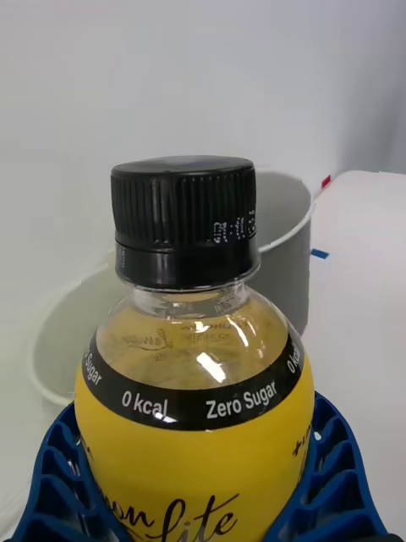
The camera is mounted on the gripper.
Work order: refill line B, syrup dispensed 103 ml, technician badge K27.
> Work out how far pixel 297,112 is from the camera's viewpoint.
Pixel 297,112 sits about 640 millimeters away.
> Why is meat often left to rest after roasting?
Resting helps the meat keep more of its juices when it is cut.
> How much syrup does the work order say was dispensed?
The work order says 103 ml of syrup was dispensed.
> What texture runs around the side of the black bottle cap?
Fine vertical ridges
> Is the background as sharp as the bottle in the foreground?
No, the background looks softer and blurrier than the bottle.
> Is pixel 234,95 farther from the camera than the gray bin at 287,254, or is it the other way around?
I'd go with pixel 234,95.
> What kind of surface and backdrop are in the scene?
The scene has a plain, pale surface with a light, whitish backdrop.
